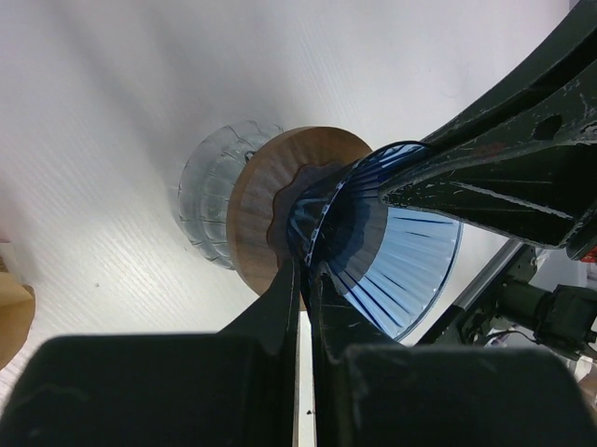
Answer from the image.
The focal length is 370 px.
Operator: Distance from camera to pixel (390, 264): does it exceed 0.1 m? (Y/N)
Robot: Y
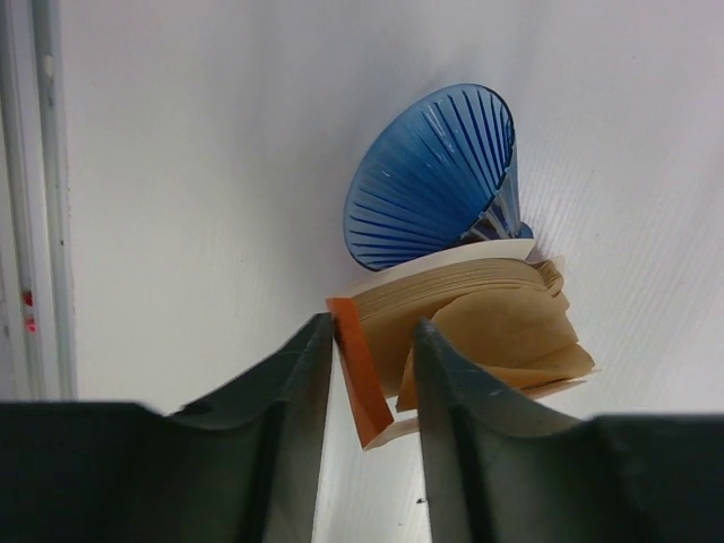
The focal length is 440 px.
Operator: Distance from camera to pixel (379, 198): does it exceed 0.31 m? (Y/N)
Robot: N
